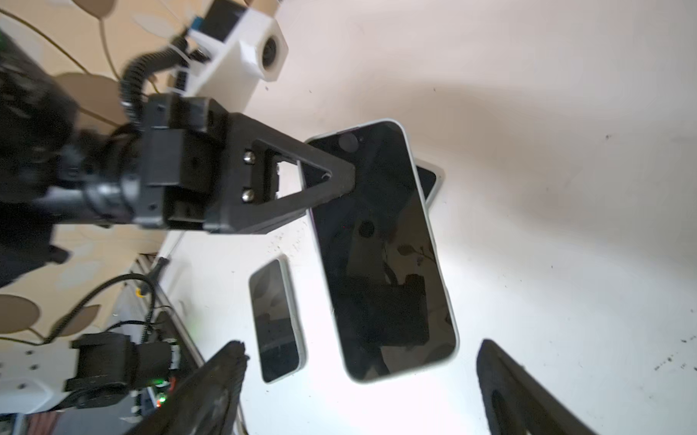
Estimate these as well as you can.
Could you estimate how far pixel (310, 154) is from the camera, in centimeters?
~15.8 centimeters
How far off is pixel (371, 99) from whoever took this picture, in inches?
~15.4 inches
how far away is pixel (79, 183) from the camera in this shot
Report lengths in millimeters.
~152 millimeters
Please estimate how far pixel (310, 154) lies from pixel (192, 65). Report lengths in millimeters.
~94 millimeters
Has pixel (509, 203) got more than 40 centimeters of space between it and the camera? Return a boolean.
false
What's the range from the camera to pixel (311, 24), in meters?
~0.532 meters
